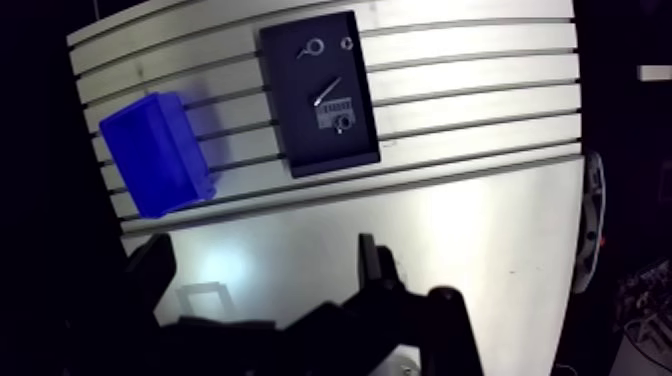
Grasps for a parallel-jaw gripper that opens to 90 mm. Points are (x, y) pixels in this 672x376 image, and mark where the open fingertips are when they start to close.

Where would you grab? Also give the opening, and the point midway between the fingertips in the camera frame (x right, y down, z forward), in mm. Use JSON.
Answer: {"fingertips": [[169, 145], [197, 131]], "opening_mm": 45, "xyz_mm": [-201, -81, 487]}

